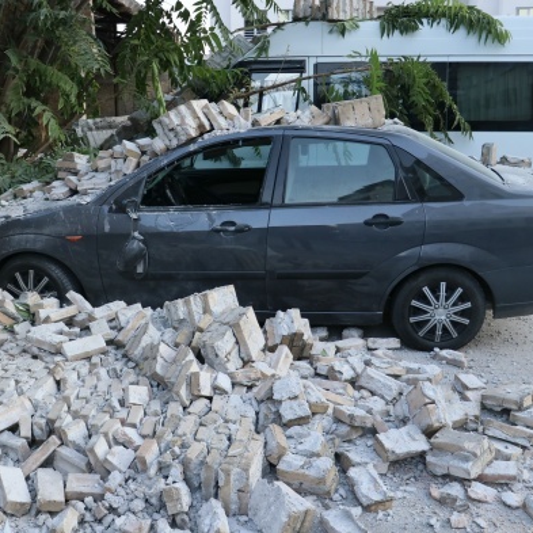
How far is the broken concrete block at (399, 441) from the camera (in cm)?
382.0
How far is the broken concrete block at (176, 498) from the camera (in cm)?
341.2
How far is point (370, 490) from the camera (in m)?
3.582
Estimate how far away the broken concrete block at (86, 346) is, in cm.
455.9
